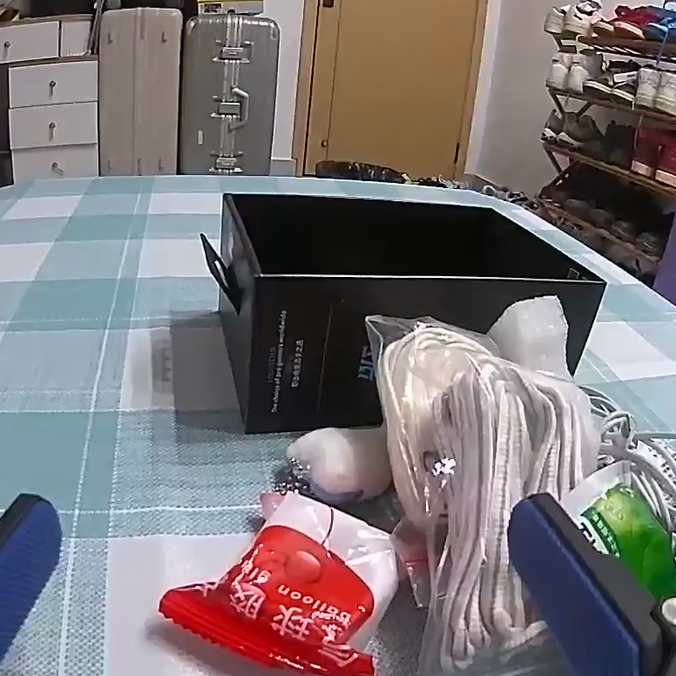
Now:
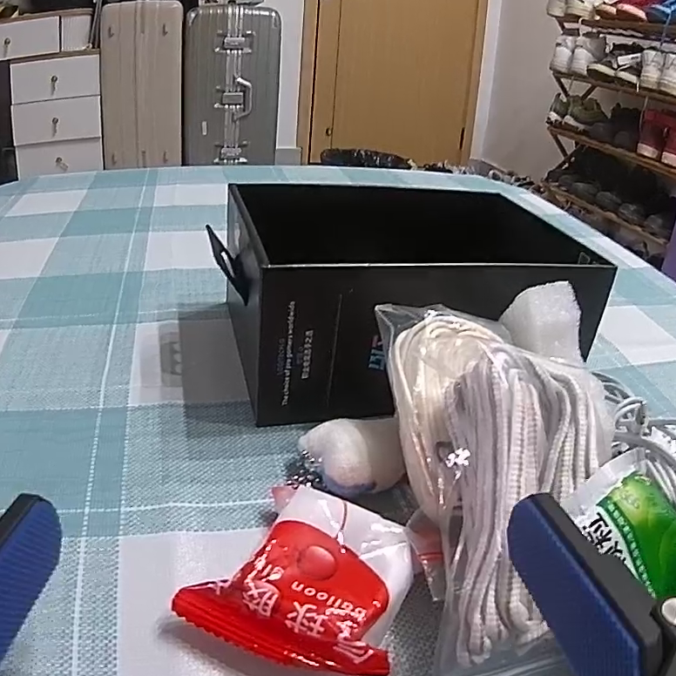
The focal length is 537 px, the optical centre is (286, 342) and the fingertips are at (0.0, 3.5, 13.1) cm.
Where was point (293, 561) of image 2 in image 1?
[279, 565]
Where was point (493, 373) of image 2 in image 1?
[480, 384]
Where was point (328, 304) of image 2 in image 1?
[319, 314]
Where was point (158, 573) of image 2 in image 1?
[146, 575]
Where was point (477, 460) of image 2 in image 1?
[463, 470]
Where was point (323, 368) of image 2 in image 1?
[313, 378]
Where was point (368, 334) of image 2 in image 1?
[358, 345]
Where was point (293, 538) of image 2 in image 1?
[280, 543]
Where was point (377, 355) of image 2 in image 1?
[366, 366]
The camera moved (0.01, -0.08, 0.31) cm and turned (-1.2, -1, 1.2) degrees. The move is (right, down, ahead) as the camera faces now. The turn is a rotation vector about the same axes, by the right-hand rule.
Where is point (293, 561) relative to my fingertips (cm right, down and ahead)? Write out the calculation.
In image 1: (279, 565)
Lens distortion: too large to triangulate
Depth ~ 14.0 cm
Right of the camera ~ 0.2 cm
Down from the camera ~ 6.1 cm
From the fingertips = (right, down, depth) - fingertips = (0.2, 6.1, 14.0) - (0.0, 3.5, 13.1) = (0.2, 2.6, 0.9) cm
Between the fingers? no
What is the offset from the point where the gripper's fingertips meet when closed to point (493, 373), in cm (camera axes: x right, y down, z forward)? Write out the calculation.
In image 1: (480, 384)
Lens distortion: small
Corrected for the turn = (480, 384) rotated by (1.2, 1, -1.2) degrees = (491, 369)
Disparity in y = 369 - 373 = -4 px, too small to triangulate
Depth ~ 14.9 cm
Right of the camera ~ 6.1 cm
Down from the camera ~ 0.9 cm
From the fingertips = (right, down, depth) - fingertips = (6.1, 0.9, 14.9) - (0.0, 3.5, 13.1) = (6.1, -2.6, 1.8) cm
Between the fingers? no
